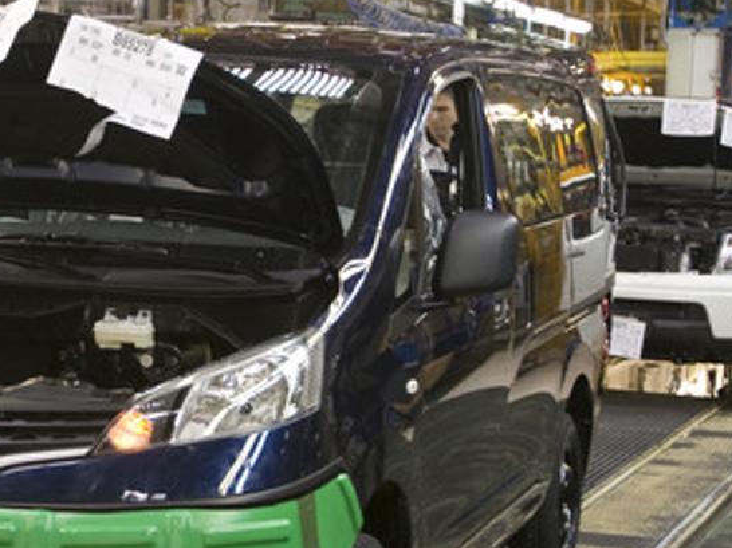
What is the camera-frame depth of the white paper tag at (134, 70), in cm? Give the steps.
Edges: (57, 49), (186, 98)
Actual span across the view ≈ 29.9 cm
Span in pixels = √((186 - 57)² + (98 - 49)²) = 138 px
Focal length ≈ 1820 px
Distance from the camera = focal length × actual span / span in pixels = 1820 × 29.9 / 138 = 394.3 cm
